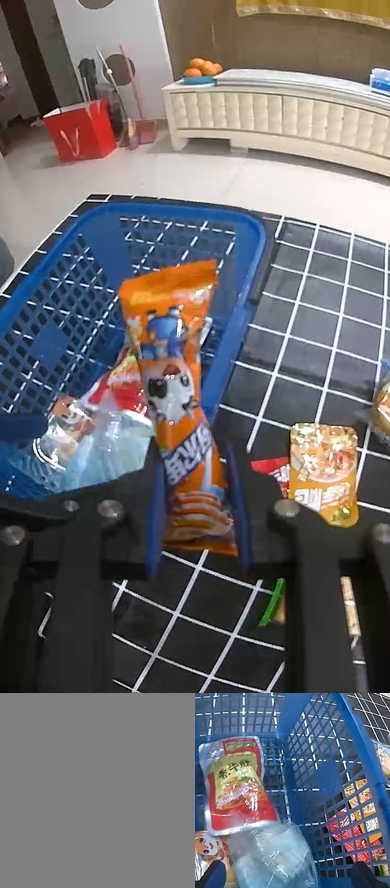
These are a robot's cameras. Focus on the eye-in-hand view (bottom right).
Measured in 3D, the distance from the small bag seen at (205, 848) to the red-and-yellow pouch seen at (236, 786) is 75 mm.
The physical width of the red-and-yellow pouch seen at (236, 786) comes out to 67 mm.
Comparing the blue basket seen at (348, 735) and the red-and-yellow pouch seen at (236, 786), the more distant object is the red-and-yellow pouch.
